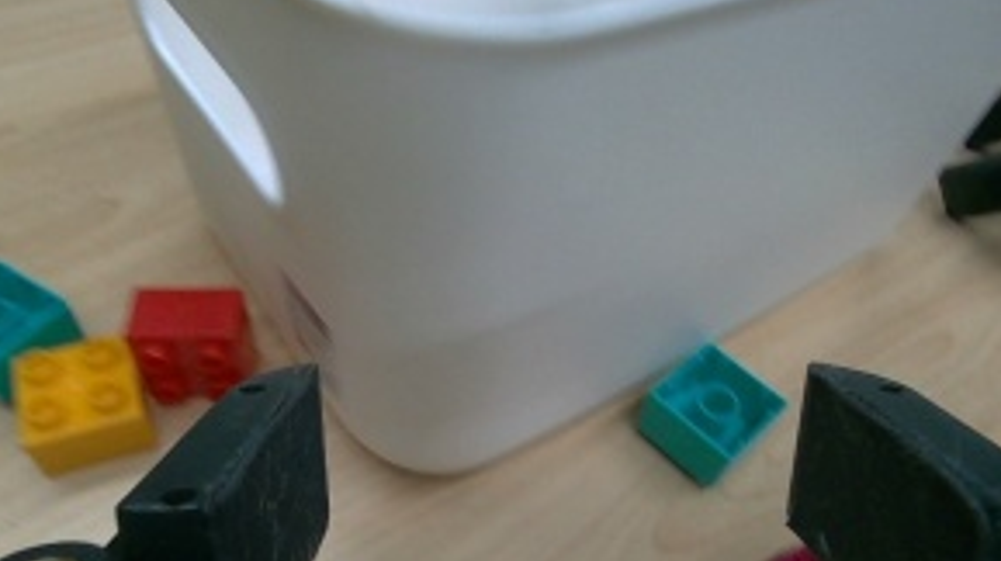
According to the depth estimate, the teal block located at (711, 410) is 9.4 inches from the camera.
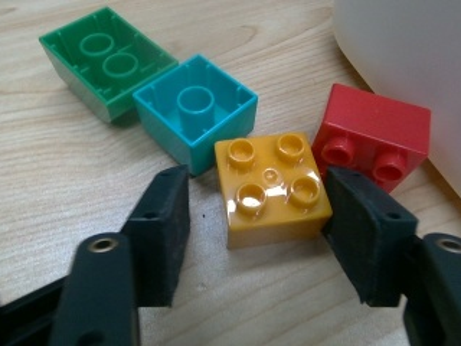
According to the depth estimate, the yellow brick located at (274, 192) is 3.7 inches from the camera.
